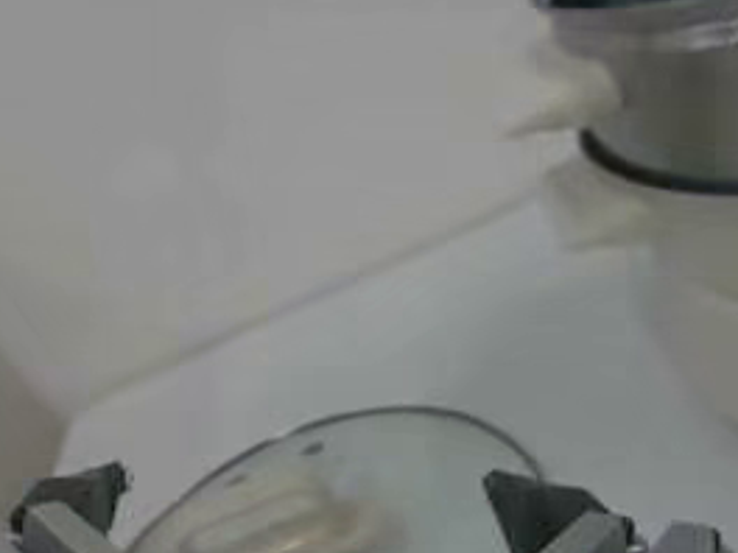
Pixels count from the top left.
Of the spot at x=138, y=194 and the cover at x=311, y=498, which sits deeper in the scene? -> The spot at x=138, y=194.
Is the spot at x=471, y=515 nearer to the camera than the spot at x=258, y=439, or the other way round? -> The spot at x=471, y=515.
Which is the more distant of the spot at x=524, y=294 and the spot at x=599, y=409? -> The spot at x=524, y=294.
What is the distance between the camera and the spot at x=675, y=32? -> ~31.9 cm.
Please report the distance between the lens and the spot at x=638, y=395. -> ~51.4 cm.
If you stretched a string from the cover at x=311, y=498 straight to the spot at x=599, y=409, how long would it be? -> ~16.5 cm.
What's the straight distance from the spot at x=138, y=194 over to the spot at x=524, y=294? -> ~31.8 cm.
